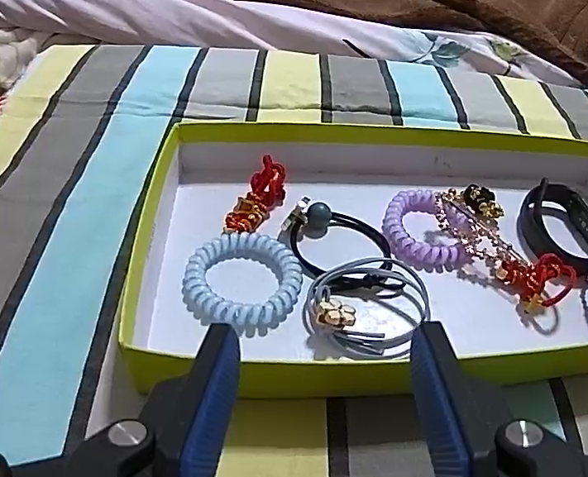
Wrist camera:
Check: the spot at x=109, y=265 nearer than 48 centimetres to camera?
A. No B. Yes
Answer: B
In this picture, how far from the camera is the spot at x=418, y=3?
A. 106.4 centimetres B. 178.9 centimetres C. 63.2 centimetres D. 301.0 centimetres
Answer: C
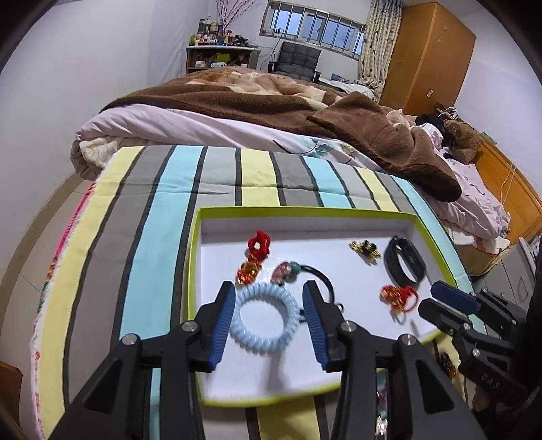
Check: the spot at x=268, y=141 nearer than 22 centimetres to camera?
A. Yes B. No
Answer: B
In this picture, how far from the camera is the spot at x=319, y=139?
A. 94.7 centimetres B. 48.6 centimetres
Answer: B
